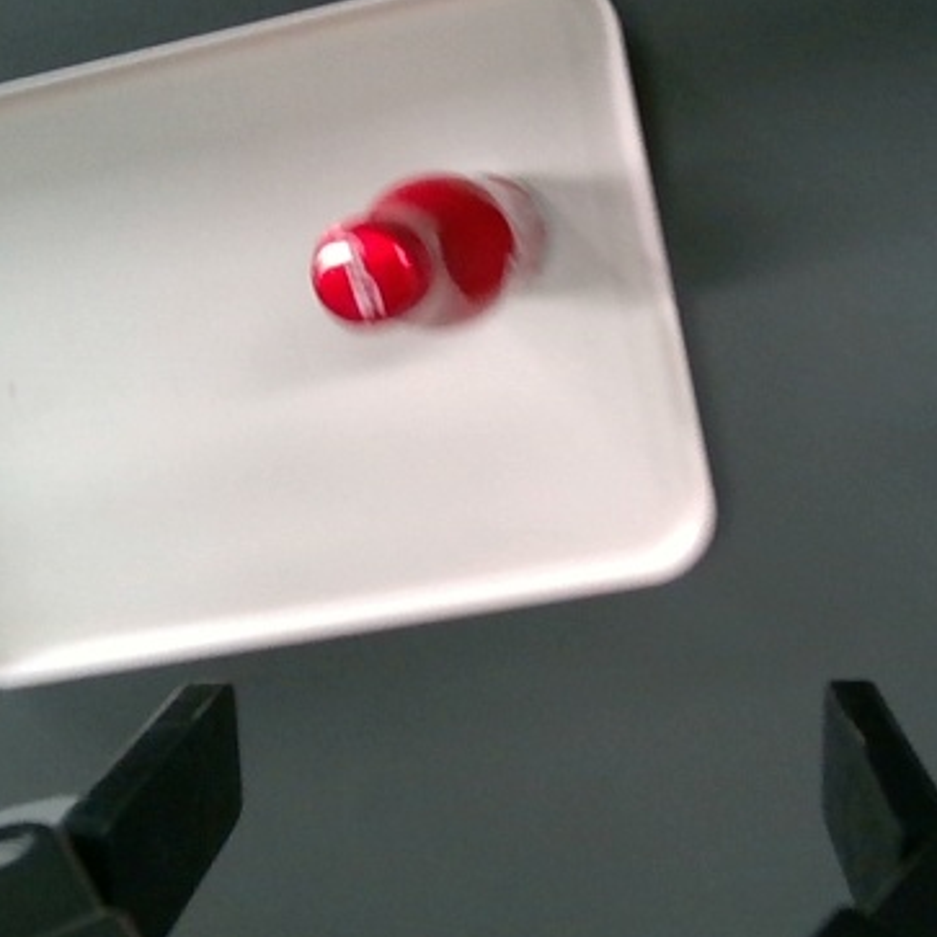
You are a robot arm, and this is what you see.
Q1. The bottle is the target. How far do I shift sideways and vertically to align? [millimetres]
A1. Slide 42 mm left and 66 mm up.

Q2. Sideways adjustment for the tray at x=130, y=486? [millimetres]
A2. 189 mm left to line up with the tray.

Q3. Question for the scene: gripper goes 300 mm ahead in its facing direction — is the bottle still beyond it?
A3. No.

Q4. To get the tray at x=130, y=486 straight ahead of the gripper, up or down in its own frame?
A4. Move the gripper down.

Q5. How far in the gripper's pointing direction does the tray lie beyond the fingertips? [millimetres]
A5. Still 274 mm.

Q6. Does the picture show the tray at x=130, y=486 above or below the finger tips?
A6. The tray at x=130, y=486 appears above the finger tips in the picture.

